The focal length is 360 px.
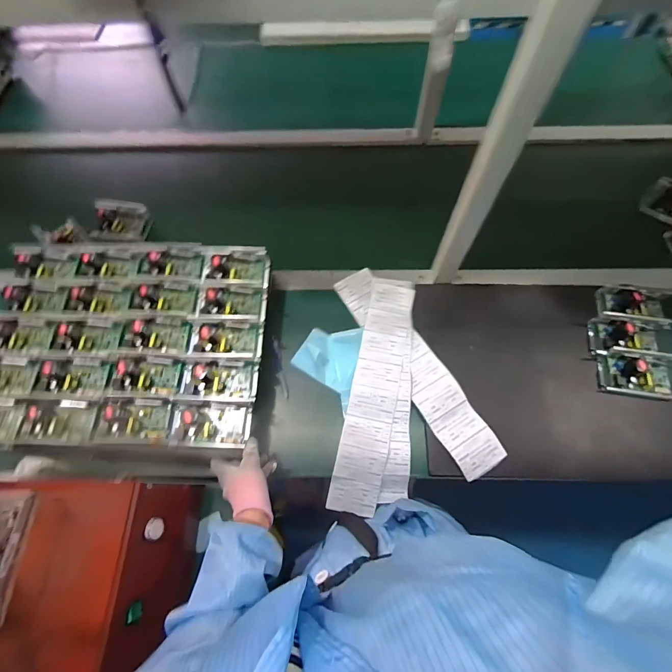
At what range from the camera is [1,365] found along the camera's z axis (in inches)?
25.63

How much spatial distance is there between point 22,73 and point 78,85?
0.156 m

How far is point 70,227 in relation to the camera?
87.4 cm

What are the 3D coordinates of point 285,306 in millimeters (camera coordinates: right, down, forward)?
(-116, -67, 819)

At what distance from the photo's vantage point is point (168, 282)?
0.705 meters

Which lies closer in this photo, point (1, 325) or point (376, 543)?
point (376, 543)

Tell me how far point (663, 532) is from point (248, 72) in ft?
5.052

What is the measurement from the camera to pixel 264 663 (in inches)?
8.87

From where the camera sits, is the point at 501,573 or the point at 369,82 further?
the point at 369,82

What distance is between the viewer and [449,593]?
0.238 metres

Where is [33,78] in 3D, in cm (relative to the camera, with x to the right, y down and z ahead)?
(-94.1, -80.1, 111.6)

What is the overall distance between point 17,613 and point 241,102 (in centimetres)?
148.4

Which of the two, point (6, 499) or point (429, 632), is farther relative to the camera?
point (6, 499)

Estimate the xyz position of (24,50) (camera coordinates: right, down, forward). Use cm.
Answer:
(-91.9, -84.4, 105.8)

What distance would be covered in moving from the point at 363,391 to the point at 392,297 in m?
0.224

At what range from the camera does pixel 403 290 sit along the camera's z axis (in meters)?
0.801

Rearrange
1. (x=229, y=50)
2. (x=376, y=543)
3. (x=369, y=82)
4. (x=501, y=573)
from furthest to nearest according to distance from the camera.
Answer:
(x=369, y=82) > (x=229, y=50) > (x=376, y=543) > (x=501, y=573)

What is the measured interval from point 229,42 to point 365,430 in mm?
1282

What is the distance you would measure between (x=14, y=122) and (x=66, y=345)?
3.145 ft

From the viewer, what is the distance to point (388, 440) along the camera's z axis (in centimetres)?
67.5

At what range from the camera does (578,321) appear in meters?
0.776

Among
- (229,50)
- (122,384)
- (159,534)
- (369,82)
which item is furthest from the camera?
(369,82)

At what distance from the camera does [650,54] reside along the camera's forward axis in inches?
42.31
